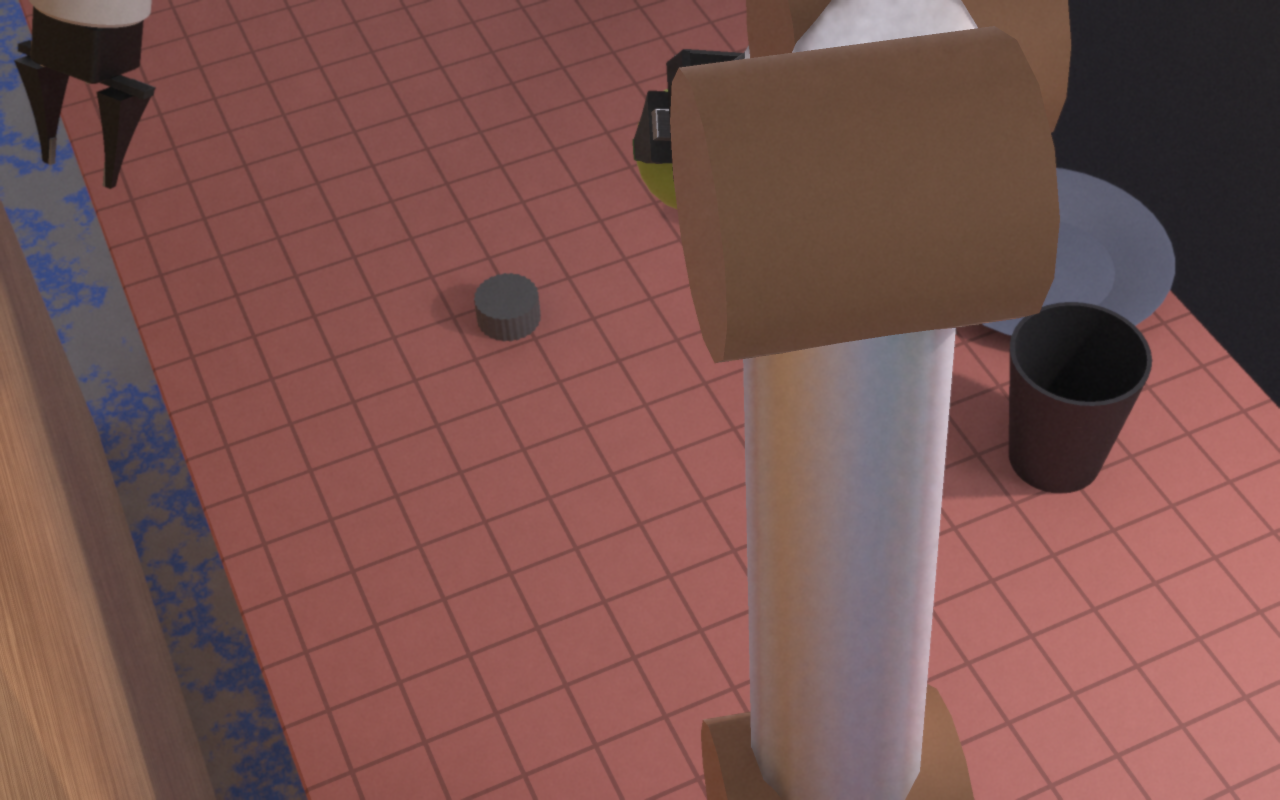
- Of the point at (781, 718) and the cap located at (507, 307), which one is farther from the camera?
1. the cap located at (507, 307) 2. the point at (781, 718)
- 1
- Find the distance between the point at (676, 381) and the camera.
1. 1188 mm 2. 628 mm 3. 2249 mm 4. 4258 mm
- 1
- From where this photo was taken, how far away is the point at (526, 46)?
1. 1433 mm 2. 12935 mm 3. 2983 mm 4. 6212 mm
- 1
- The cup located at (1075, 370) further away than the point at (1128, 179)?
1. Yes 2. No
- 2
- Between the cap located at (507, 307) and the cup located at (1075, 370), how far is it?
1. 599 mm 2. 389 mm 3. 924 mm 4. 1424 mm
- 2
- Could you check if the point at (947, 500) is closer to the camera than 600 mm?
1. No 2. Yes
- 1
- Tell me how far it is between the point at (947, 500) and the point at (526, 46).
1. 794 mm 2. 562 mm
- 2
